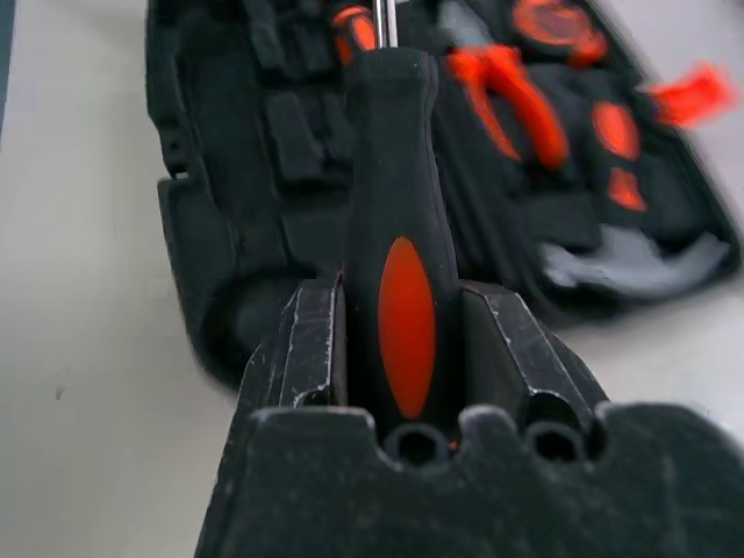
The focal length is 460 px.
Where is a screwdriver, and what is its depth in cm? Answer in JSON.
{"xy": [401, 290], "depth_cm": 9.3}
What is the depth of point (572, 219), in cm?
23.3
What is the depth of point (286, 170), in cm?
21.7
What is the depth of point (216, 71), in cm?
24.7
